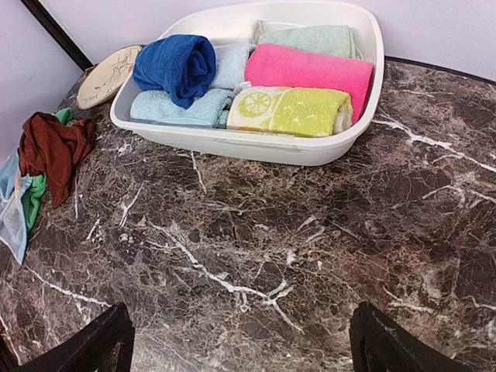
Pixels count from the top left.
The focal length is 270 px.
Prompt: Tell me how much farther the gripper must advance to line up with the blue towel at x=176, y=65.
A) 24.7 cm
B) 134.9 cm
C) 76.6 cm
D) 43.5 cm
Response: A

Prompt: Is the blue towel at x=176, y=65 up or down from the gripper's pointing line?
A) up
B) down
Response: A

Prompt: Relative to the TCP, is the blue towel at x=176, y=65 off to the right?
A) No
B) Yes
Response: A

